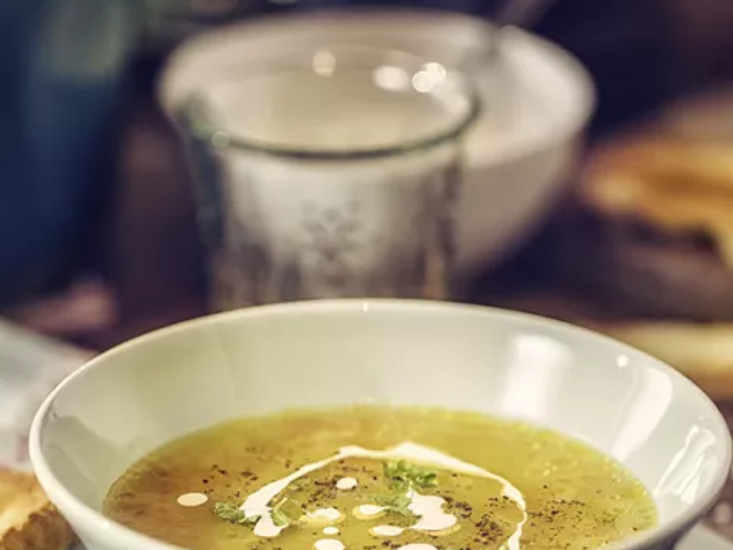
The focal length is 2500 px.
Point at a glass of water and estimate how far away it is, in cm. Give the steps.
Position in the image: (330, 174)
Edges: (199, 208), (475, 118)
Span in the image = √((475 − 199)² + (208 − 118)²) = 290 px
Actual span ≈ 8.7 cm
Distance from the camera = focal length × actual span ÷ span in the image = 2500 × 8.7 ÷ 290 = 75.0 cm
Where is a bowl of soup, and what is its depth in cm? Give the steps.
Position in the image: (378, 511)
Edges: (48, 493), (701, 511)
Span in the image = √((701 − 48)² + (511 − 493)²) = 653 px
Actual span ≈ 14.7 cm
Distance from the camera = focal length × actual span ÷ span in the image = 2500 × 14.7 ÷ 653 = 56.3 cm
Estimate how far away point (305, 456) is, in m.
0.589
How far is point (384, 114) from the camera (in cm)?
80.1
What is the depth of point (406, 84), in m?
0.785
